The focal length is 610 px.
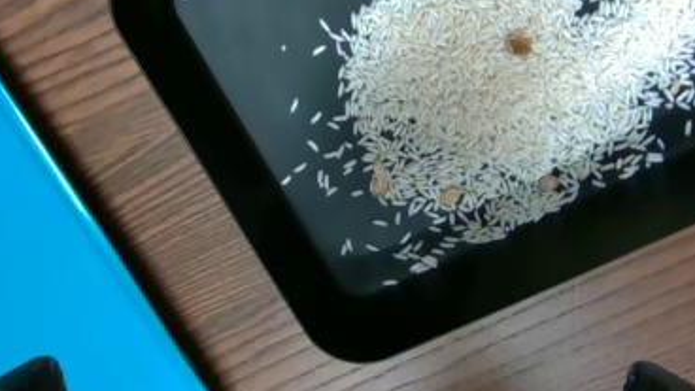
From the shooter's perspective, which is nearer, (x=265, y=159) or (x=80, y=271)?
(x=265, y=159)

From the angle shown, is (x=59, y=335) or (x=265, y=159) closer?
(x=265, y=159)

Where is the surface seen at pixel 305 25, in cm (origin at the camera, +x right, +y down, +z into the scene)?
(-1.8, -7.1, 25.3)

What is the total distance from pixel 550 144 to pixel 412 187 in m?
0.063

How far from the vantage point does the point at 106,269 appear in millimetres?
293

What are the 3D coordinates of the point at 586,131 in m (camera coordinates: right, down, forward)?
(0.104, -0.028, 0.266)

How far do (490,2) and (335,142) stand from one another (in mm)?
87

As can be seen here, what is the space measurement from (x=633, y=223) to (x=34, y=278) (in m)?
0.278

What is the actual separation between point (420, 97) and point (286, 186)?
0.072 metres

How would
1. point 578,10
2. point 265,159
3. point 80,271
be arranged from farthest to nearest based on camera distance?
point 80,271, point 265,159, point 578,10

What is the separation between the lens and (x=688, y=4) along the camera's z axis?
0.810 ft

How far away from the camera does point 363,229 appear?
0.283 m

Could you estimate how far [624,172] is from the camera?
0.272 meters

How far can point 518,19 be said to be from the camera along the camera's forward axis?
0.819 feet

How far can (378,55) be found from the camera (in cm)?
25.6

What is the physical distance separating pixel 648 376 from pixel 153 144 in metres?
0.232

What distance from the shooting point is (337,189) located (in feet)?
0.909

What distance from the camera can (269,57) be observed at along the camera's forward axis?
10.16 inches

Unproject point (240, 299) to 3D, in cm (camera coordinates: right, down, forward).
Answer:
(-5.2, 5.0, 30.0)

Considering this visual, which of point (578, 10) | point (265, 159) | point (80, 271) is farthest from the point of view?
point (80, 271)

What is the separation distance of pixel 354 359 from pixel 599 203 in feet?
0.424

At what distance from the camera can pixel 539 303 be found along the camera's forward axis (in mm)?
296

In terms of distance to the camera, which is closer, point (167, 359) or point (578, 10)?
point (578, 10)
